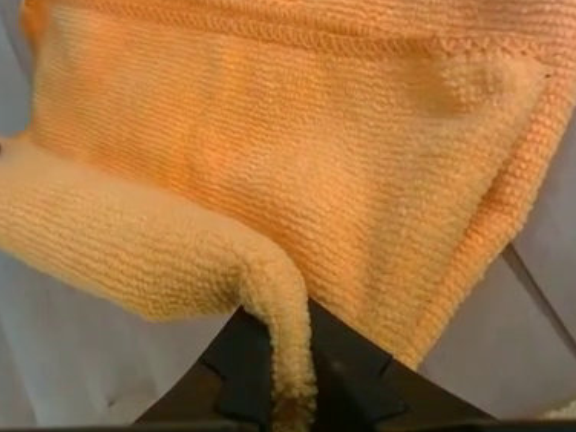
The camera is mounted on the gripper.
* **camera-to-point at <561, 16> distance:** 0.119 metres
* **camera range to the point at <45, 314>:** 0.229 metres
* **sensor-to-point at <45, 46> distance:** 0.203 metres
